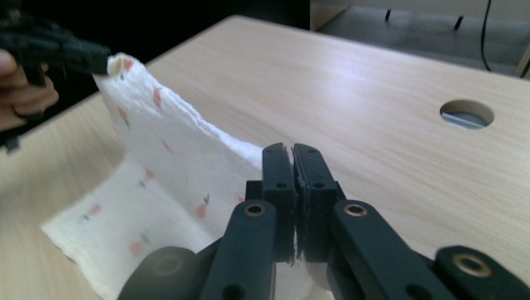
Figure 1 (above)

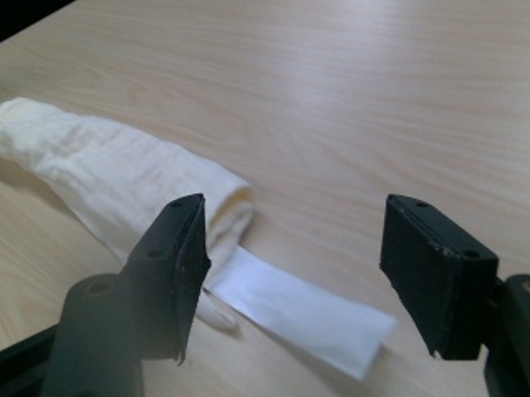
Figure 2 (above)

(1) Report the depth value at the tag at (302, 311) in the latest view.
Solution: 16.9 cm
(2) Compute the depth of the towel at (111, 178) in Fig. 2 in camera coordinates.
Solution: 22.7 cm
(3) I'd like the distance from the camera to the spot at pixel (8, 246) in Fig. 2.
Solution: 23.7 cm
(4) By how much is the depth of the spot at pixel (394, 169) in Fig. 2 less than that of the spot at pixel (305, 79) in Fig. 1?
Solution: 19.3 cm
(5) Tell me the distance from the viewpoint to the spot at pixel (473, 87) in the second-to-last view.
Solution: 31.7 cm
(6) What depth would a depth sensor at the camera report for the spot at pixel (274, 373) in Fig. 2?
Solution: 15.4 cm
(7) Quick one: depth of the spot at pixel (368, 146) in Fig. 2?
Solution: 23.2 cm
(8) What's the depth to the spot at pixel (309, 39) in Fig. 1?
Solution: 49.4 cm
